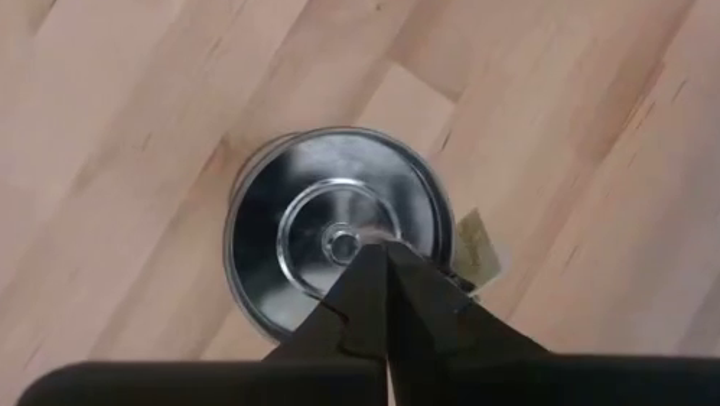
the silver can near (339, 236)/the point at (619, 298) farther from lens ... point at (619, 298)
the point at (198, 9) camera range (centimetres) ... 21.9
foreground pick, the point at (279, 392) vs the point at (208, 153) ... point at (279, 392)
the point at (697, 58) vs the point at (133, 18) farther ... point at (697, 58)
